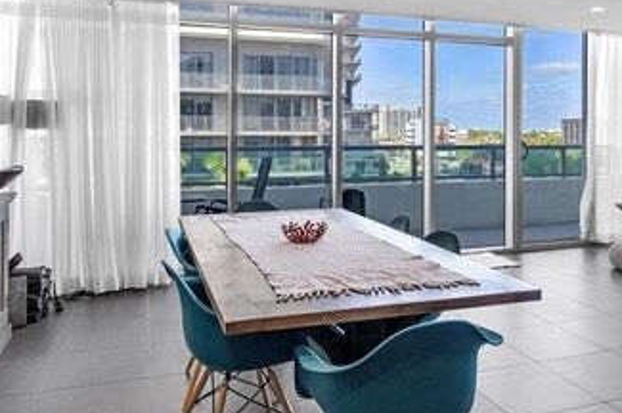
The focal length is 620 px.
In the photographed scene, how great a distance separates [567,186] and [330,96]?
11.8 feet

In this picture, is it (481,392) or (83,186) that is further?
(83,186)

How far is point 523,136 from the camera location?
6.78 m

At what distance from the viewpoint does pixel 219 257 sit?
2.83 m

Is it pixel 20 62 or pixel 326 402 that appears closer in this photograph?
pixel 326 402

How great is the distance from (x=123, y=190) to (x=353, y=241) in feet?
9.49

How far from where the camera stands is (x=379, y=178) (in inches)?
267

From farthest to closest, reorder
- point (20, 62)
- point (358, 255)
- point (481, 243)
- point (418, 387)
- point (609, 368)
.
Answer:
point (481, 243) > point (20, 62) > point (609, 368) > point (358, 255) > point (418, 387)

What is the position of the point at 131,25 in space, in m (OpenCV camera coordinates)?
(-1.52, -1.55, 5.25)

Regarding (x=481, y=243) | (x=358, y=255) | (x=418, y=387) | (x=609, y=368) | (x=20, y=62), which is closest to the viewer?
(x=418, y=387)

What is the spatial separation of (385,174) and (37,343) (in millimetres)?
3796

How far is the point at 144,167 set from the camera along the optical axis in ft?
17.6

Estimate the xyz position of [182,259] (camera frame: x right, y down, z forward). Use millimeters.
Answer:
(-628, 250, 3182)

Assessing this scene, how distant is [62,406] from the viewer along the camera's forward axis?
3.31 metres

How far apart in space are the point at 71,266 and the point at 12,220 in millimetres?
587

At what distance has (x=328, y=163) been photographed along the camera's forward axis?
6188mm

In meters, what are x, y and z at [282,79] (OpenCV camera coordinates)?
(-0.27, -1.26, 5.99)

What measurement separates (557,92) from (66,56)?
5.29m

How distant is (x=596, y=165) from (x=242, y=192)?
4.09 metres

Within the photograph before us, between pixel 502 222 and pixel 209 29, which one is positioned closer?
pixel 209 29

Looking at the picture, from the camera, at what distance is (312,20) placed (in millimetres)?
5855

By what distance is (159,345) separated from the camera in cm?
417

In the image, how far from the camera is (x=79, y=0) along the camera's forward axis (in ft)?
16.8
